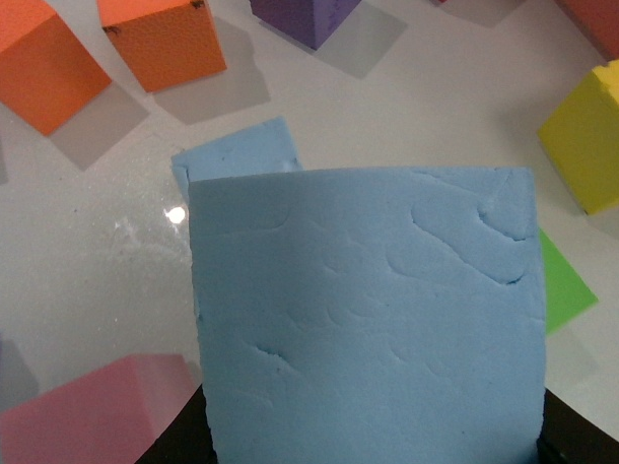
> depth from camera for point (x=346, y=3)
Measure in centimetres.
28.1 centimetres
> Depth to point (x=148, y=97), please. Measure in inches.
11.2 inches
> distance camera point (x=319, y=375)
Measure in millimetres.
63 millimetres
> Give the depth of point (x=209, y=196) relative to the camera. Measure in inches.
2.7 inches
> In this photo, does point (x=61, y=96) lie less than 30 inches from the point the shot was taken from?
yep
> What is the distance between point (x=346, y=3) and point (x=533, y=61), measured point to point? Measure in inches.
5.4 inches
